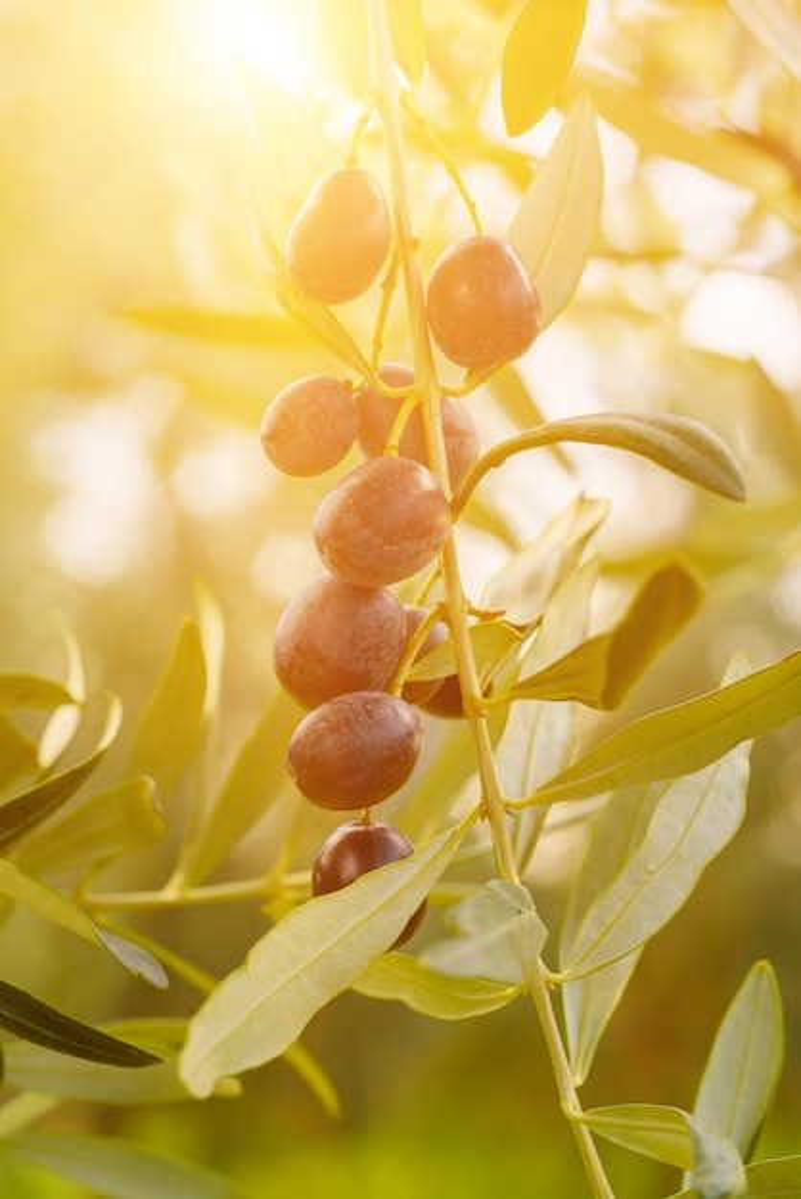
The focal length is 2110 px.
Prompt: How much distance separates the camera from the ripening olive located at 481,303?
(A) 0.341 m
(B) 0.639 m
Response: (A)

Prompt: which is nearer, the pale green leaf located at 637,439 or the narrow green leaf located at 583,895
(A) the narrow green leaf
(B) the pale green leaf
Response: (B)

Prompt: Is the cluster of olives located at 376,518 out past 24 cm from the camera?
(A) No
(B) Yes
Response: (B)

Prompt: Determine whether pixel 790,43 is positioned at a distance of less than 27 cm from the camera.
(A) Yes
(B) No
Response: (B)

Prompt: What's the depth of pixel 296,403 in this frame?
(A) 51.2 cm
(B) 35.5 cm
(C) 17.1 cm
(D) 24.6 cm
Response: (B)

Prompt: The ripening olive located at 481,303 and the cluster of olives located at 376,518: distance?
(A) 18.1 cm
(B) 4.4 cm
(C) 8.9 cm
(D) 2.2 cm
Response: (B)

